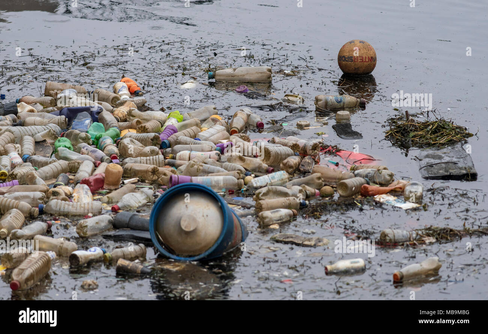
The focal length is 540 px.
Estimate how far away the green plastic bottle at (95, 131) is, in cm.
904.7
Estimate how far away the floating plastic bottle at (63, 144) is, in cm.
837.5
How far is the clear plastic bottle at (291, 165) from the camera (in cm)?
784.4
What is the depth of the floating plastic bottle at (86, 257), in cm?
566.8
